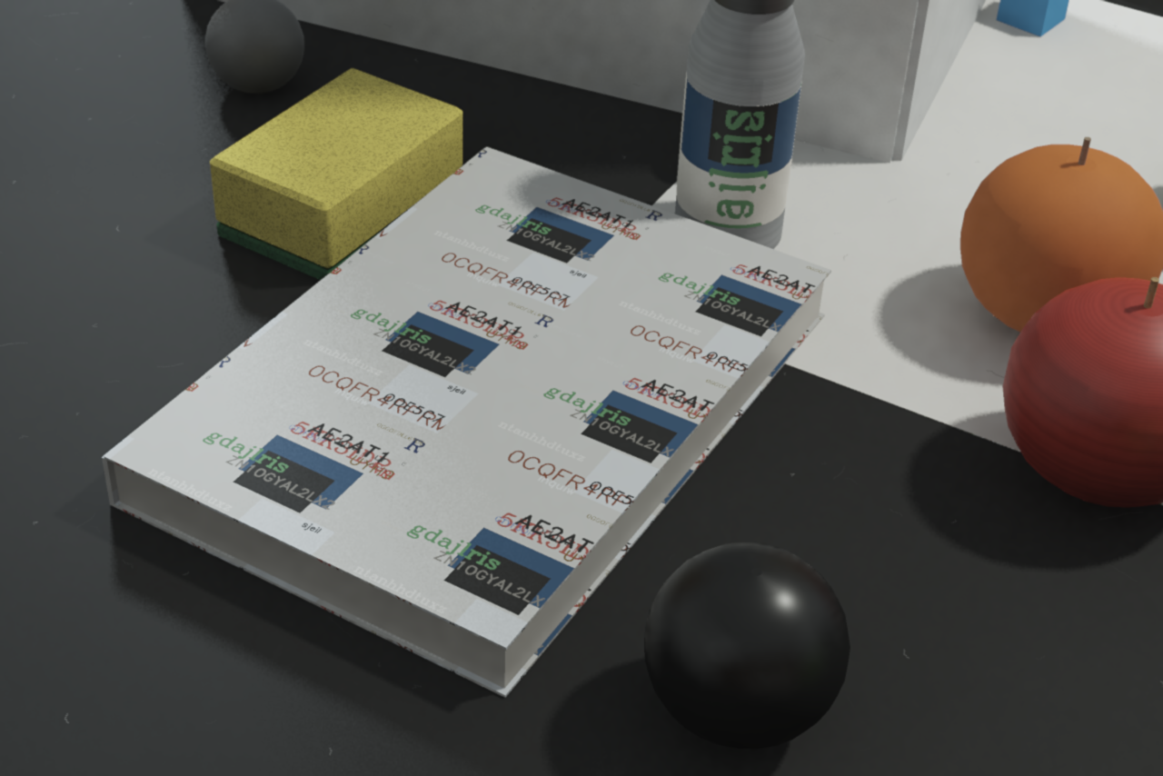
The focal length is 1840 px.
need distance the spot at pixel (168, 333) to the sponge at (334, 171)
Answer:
8.5 cm
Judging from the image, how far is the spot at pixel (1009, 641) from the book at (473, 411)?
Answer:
18.2 cm
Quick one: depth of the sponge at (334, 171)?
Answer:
67.6 cm
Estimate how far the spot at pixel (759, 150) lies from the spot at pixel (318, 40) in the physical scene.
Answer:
24.6 cm
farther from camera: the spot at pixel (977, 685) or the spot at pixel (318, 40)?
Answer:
The spot at pixel (318, 40)
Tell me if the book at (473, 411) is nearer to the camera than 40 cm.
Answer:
Nope
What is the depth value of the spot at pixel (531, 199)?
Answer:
69.1 cm
